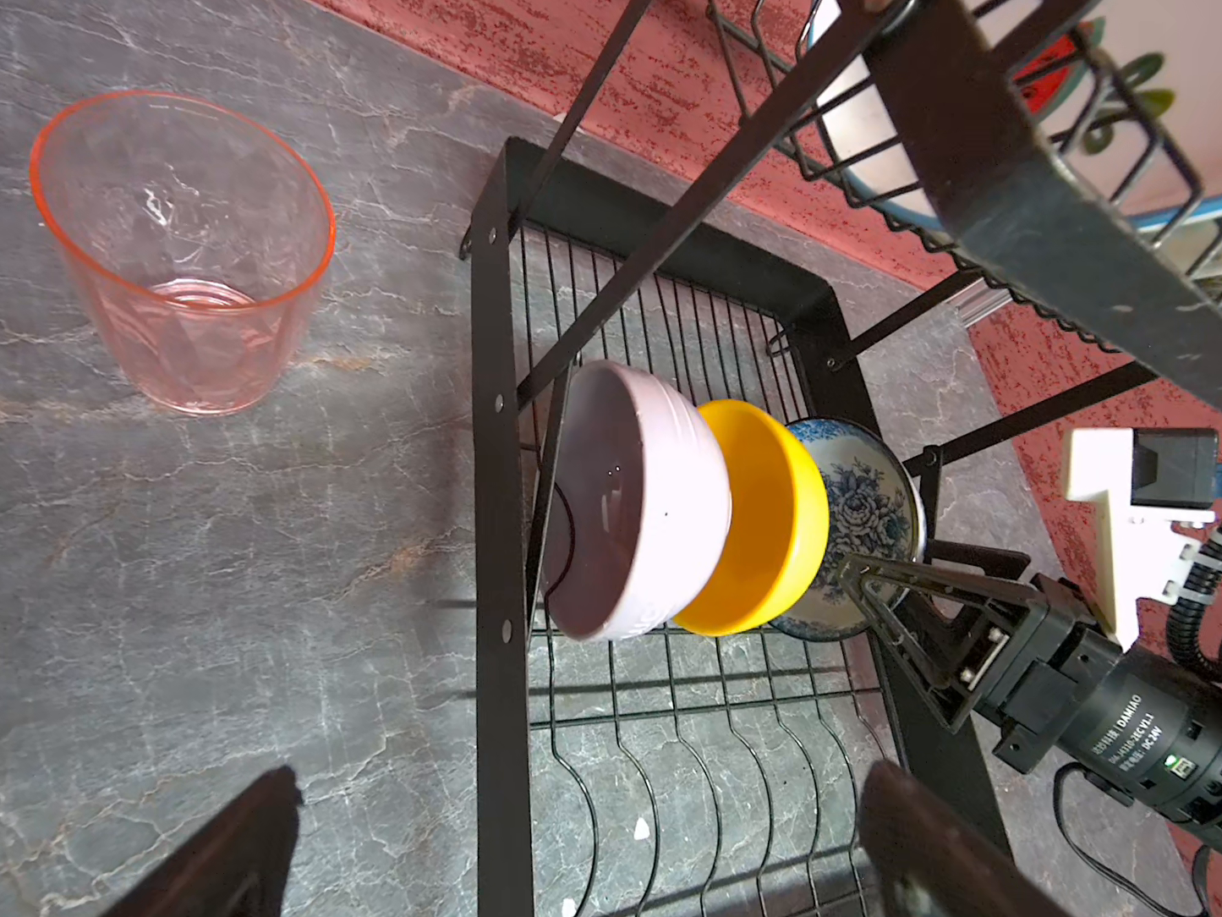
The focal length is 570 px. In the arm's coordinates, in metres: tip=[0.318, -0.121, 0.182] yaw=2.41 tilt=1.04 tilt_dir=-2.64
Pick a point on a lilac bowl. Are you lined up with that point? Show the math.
Lilac bowl: at (638, 503)
Where the gripper would land, going straight down: (360, 802)
Gap right in the image ≈ 0.061 m
Gap up in the image ≈ 0.089 m
Image right, in the arm's axes = (cos(yaw), sin(yaw)) = (cos(2.41), sin(2.41)) = (-0.744, 0.668)
Image up, in the arm's axes = (-sin(yaw), cos(yaw)) = (-0.668, -0.744)
Move = gap right × image right + gap up × image up = 0.061 × (-0.744, 0.668) + 0.089 × (-0.668, -0.744) = (-0.105, -0.025) m
New position = tip + move = (0.318, -0.121) + (-0.105, -0.025) = (0.213, -0.146) m
Length of the move = √((-0.105)² + (-0.025)²) = 0.108 m
Lined up (within 0.02 m)? 0.108 ≥ 0.02, so no
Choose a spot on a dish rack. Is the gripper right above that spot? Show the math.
Dish rack: at (503, 512)
Where the gripper would land, going straight down: (360, 802)
Gap right in the image ≈ 0.029 m
Gap up in the image ≈ 0.100 m
Image right, in the arm's axes = (cos(yaw), sin(yaw)) = (cos(2.41), sin(2.41)) = (-0.744, 0.668)
Image up, in the arm's axes = (-sin(yaw), cos(yaw)) = (-0.668, -0.744)
Move = gap right × image right + gap up × image up = 0.029 × (-0.744, 0.668) + 0.100 × (-0.668, -0.744) = (-0.088, -0.055) m
New position = tip + move = (0.318, -0.121) + (-0.088, -0.055) = (0.230, -0.176) m
Length of the move = √((-0.088)² + (-0.055)²) = 0.104 m
Lined up (within 0.02 m)? 0.104 ≥ 0.02, so no
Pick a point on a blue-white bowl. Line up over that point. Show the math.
Blue-white bowl: at (863, 495)
Where the gripper would land, going straight down: (360, 802)
Gap right in the image ≈ 0.241 m
Gap up in the image ≈ 0.145 m
Image right, in the arm's axes = (cos(yaw), sin(yaw)) = (cos(2.41), sin(2.41)) = (-0.744, 0.668)
Image up, in the arm's axes = (-sin(yaw), cos(yaw)) = (-0.668, -0.744)
Move = gap right × image right + gap up × image up = 0.241 × (-0.744, 0.668) + 0.145 × (-0.668, -0.744) = (-0.276, 0.053) m
New position = tip + move = (0.318, -0.121) + (-0.276, 0.053) = (0.042, -0.068) m
Length of the move = √((-0.276)² + 0.053²) = 0.281 m
Lined up already (within 0.02 m)? 0.281 ≥ 0.02, so no
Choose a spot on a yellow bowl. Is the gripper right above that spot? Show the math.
Yellow bowl: at (765, 531)
Where the gripper would land, going straight down: (360, 802)
Gap right in the image ≈ 0.140 m
Gap up in the image ≈ 0.099 m
Image right, in the arm's axes = (cos(yaw), sin(yaw)) = (cos(2.41), sin(2.41)) = (-0.744, 0.668)
Image up, in the arm's axes = (-sin(yaw), cos(yaw)) = (-0.668, -0.744)
Move = gap right × image right + gap up × image up = 0.140 × (-0.744, 0.668) + 0.099 × (-0.668, -0.744) = (-0.170, 0.020) m
New position = tip + move = (0.318, -0.121) + (-0.170, 0.020) = (0.148, -0.101) m
Length of the move = √((-0.170)² + 0.020²) = 0.171 m
Lined up (within 0.02 m)? 0.171 ≥ 0.02, so no
